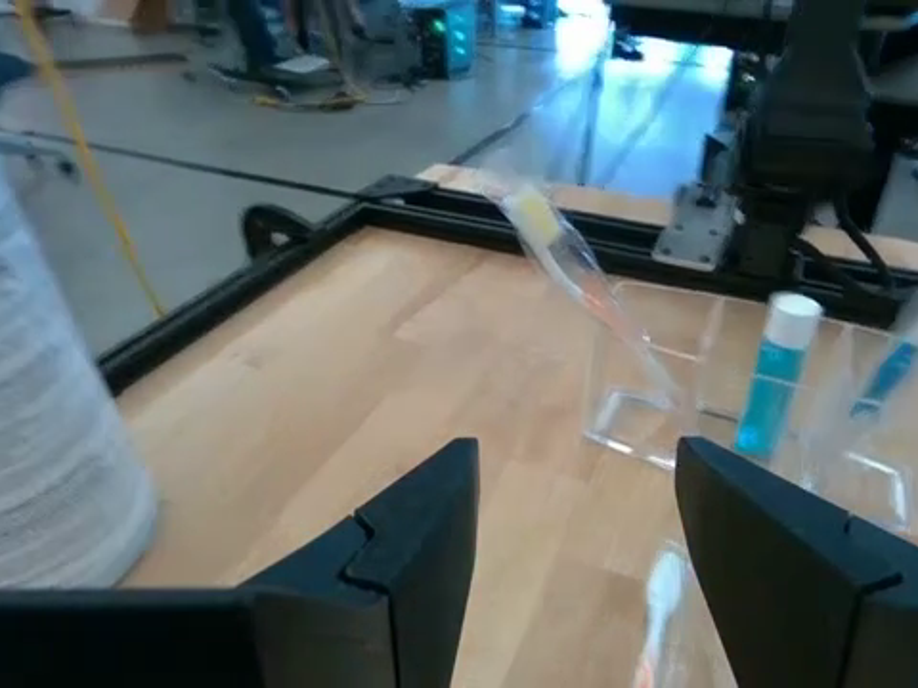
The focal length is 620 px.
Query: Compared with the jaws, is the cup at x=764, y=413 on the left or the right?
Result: right
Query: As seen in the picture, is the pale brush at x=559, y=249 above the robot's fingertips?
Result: yes
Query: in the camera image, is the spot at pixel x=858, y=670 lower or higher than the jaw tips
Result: lower
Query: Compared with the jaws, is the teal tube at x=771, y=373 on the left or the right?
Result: right
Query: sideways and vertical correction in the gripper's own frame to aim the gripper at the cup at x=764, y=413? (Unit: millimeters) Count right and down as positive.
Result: 123, 91
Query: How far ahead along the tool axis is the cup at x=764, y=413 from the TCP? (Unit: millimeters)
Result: 207
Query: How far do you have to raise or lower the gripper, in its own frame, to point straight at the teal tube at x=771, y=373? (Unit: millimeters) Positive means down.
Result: 65
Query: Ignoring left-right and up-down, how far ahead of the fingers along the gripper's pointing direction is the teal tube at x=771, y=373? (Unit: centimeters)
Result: 20
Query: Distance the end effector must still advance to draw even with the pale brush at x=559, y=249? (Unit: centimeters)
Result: 19
